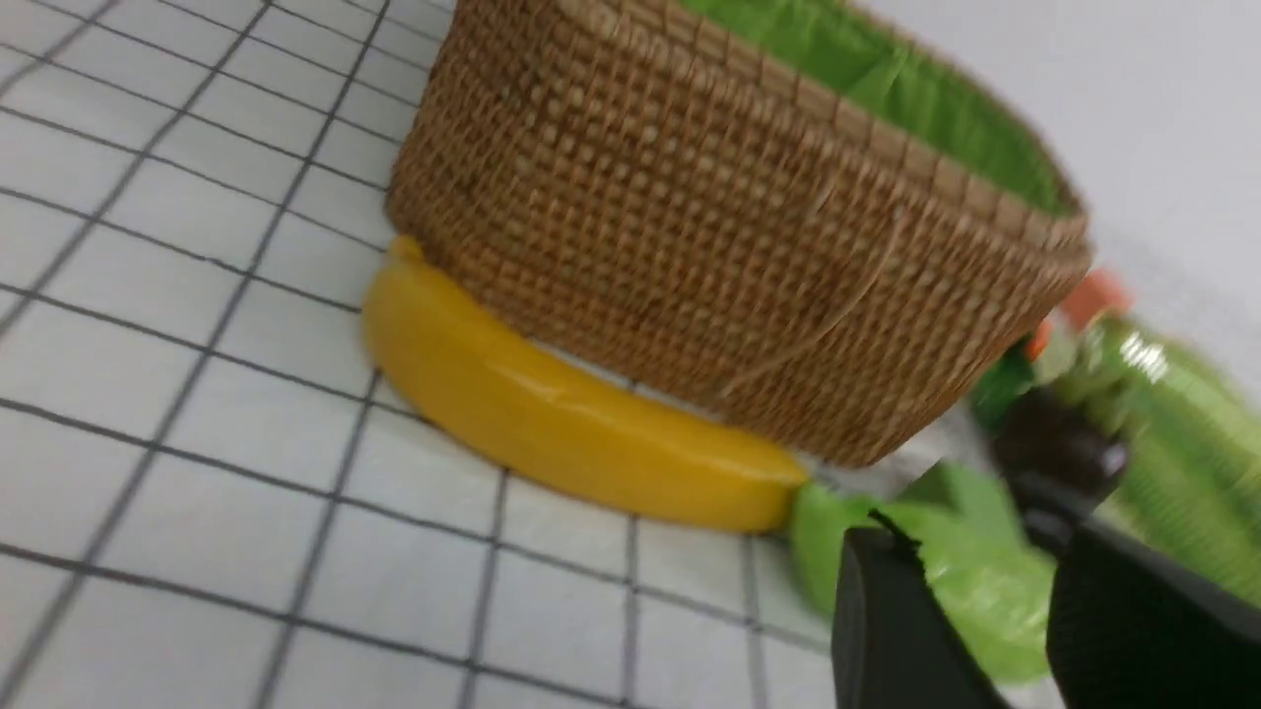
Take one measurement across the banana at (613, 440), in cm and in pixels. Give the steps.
Physical span ~ 16.0 cm
Opposite edges: (364, 301), (772, 530)
Span in the image = sqrt((772 - 364)**2 + (530 - 301)**2) = 468 px
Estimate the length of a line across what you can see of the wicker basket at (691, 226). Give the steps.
Physical span ~ 23.4 cm
Opposite edges: (423, 98), (1015, 339)
Span in the image = sqrt((1015 - 423)**2 + (339 - 98)**2) = 639 px
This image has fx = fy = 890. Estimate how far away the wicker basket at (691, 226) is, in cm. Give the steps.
Depth = focal length * physical span / span in the image = 890 * 23.4 / 639 = 32.6 cm
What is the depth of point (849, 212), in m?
0.296
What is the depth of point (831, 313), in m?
0.317
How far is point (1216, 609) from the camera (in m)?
0.094
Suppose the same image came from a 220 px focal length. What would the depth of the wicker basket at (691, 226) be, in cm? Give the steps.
Depth = focal length * physical span / span in the image = 220 * 23.4 / 639 = 8.1 cm
